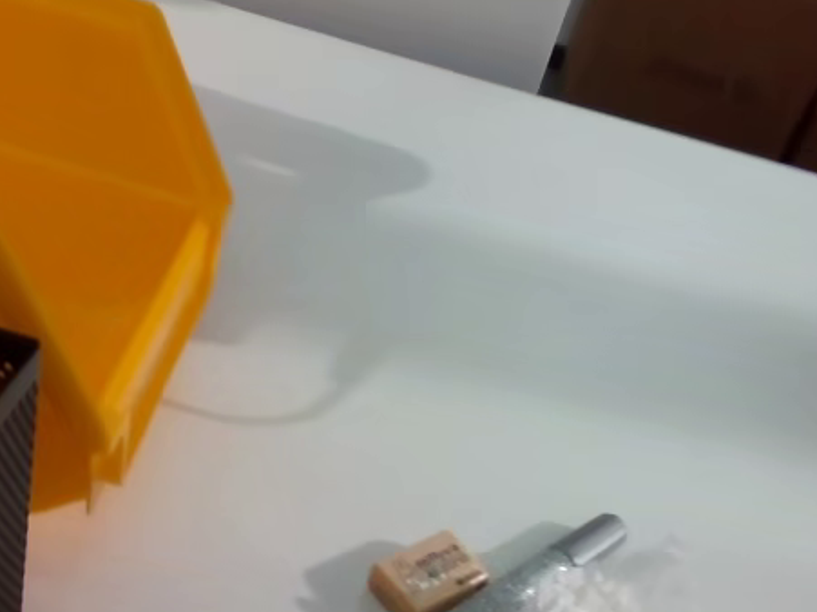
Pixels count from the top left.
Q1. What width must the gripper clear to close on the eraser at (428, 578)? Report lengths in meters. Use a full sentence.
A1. The estimated width of the eraser at (428, 578) is 0.022 m.

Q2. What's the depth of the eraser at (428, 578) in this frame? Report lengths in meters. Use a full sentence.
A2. The range from the camera to the eraser at (428, 578) is 0.343 m.

